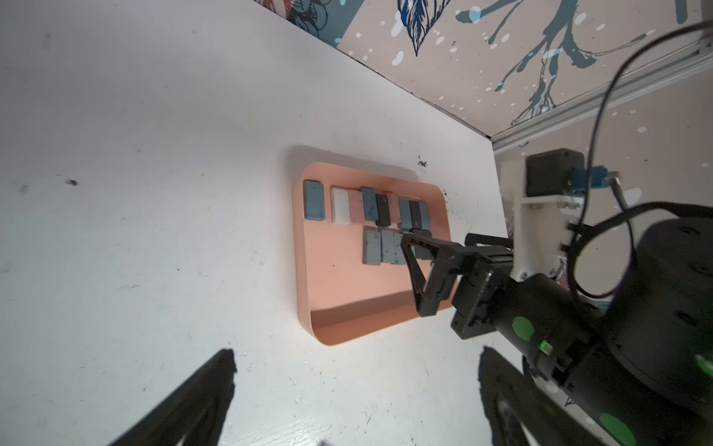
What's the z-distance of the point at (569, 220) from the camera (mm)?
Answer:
Looks like 182 millimeters.
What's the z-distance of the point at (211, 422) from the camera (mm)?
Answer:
Looks like 82 millimeters.
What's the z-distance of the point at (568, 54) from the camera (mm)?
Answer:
Looks like 490 millimeters.
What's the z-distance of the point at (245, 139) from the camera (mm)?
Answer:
Looks like 282 millimeters.
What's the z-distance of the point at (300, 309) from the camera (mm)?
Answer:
Looks like 271 millimeters.
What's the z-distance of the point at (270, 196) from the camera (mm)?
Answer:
Looks like 287 millimeters.
